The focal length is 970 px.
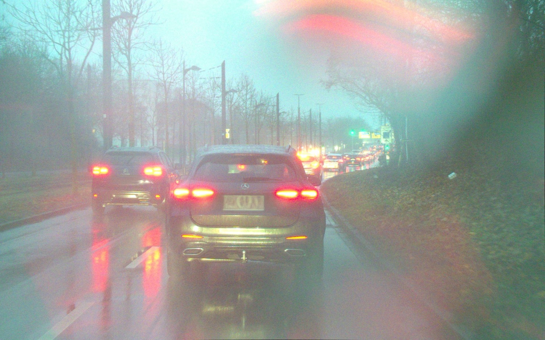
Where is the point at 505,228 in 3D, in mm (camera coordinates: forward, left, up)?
(13193, -3193, -841)

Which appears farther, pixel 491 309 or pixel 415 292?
pixel 415 292

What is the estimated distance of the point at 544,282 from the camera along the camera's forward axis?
8.88 m

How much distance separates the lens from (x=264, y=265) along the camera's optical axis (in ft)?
34.4

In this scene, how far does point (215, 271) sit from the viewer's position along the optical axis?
34.2ft

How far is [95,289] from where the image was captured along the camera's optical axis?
1029 cm

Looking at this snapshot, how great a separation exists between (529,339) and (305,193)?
401cm

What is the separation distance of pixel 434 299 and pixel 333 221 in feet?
5.12

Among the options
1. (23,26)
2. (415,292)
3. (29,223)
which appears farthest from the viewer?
(23,26)

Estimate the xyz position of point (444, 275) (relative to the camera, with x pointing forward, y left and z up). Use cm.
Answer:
(1033, -184, -115)

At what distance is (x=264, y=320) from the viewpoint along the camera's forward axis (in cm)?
1047

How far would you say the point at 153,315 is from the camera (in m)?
10.4

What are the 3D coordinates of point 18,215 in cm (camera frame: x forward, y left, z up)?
(2072, 537, -104)

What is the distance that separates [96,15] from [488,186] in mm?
16108

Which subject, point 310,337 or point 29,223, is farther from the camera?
point 29,223

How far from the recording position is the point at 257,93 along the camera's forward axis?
1051cm

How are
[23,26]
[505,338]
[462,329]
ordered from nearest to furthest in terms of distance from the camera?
[505,338]
[462,329]
[23,26]

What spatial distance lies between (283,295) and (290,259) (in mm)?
391

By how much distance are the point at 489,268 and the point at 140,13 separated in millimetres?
31195

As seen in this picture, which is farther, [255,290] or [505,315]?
[255,290]

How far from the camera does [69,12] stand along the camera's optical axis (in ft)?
99.8

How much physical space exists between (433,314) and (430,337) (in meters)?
1.07

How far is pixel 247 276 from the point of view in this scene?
34.3 ft
